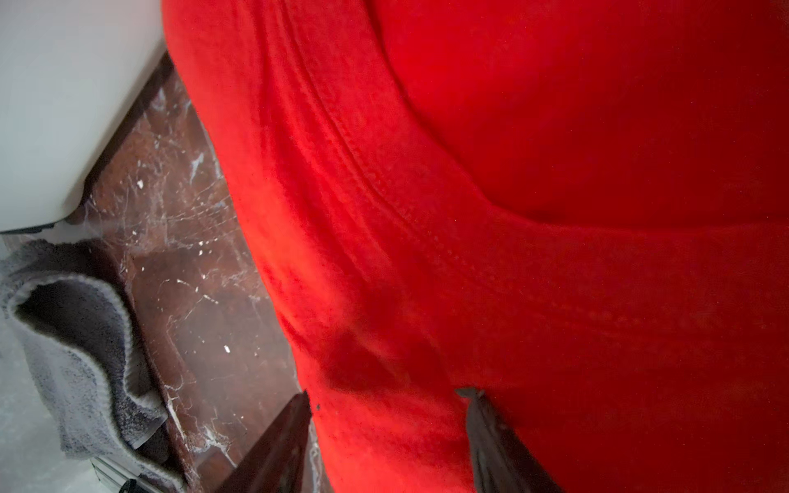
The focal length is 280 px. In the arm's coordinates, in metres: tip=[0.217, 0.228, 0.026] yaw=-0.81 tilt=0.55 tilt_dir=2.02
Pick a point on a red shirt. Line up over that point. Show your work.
Red shirt: at (508, 180)
Spot straight below the gripper: (381, 407)
Error right in the picture ≈ 0.030 m
Error up in the picture ≈ 0.071 m
Picture right, in the arm's axes = (cos(yaw), sin(yaw)) = (cos(-0.81), sin(-0.81)) = (0.689, -0.724)
Picture up, in the arm's axes = (-sin(yaw), cos(yaw)) = (0.724, 0.689)
Move = error right × picture right + error up × picture up = 0.030 × (0.689, -0.724) + 0.071 × (0.724, 0.689) = (0.072, 0.027) m
Goal = tip + move = (0.217, 0.228) + (0.072, 0.027) = (0.289, 0.255) m
Distance to move = √(0.072² + 0.027²) = 0.077 m
Already lined up (within 0.02 m)? 0.077 ≥ 0.02, so no
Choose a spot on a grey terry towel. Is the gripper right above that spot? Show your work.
Grey terry towel: at (64, 312)
Spot straight below the gripper: (381, 407)
Error right in the picture ≈ -0.279 m
Error up in the picture ≈ -0.034 m (measured in the arm's xy plane; from this camera angle, the point appears above the landing spot)
Picture right, in the arm's axes = (cos(yaw), sin(yaw)) = (cos(-0.81), sin(-0.81)) = (0.689, -0.724)
Picture up, in the arm's axes = (-sin(yaw), cos(yaw)) = (0.724, 0.689)
Move = error right × picture right + error up × picture up = -0.279 × (0.689, -0.724) + (-0.034) × (0.724, 0.689) = (-0.217, 0.179) m
Goal = tip + move = (0.217, 0.228) + (-0.217, 0.179) = (0.000, 0.407) m
Distance to move = √((-0.217)² + 0.179²) = 0.281 m
Lined up (within 0.02 m)? 0.281 ≥ 0.02, so no
